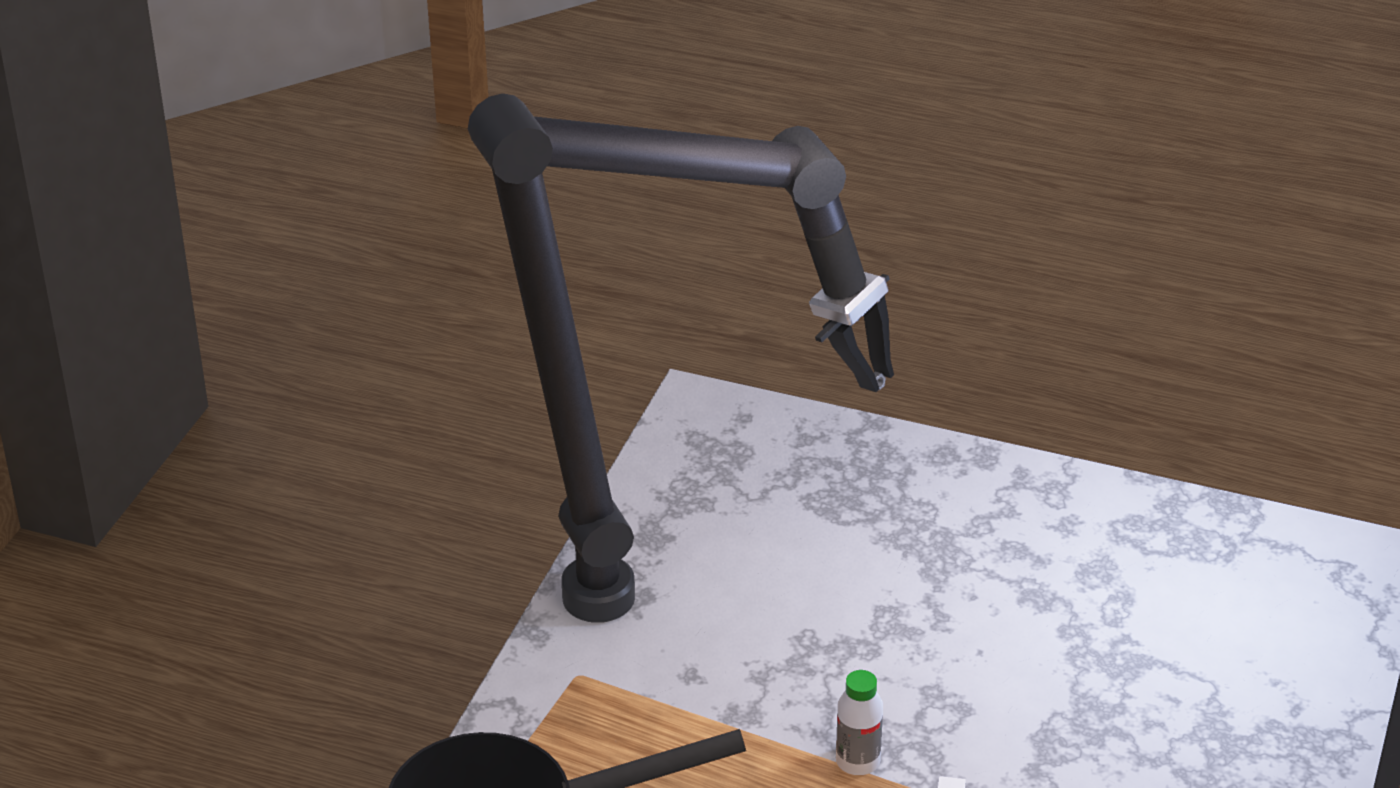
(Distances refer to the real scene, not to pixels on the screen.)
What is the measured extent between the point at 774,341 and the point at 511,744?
6.142 feet

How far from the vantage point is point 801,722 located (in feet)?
8.90

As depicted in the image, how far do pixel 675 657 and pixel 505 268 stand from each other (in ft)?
6.02

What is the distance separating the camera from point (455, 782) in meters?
2.60

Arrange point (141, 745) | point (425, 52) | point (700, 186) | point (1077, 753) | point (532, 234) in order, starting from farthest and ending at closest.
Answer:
1. point (425, 52)
2. point (700, 186)
3. point (141, 745)
4. point (1077, 753)
5. point (532, 234)

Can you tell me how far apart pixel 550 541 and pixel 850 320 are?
134.1 cm

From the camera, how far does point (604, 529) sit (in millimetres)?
2753

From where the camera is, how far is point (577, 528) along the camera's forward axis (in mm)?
2765

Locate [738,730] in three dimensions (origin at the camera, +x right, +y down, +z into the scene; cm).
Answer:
(3.6, 31.2, 253.1)

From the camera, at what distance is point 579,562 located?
280.4 cm

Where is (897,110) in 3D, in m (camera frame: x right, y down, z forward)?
(0.355, -0.509, 4.904)

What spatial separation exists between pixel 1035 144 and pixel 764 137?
47.8 centimetres

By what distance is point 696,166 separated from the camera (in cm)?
257.2

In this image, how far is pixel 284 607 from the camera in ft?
12.77

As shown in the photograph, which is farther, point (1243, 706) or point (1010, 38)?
point (1010, 38)

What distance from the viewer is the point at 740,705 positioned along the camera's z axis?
8.965ft

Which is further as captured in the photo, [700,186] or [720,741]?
[700,186]
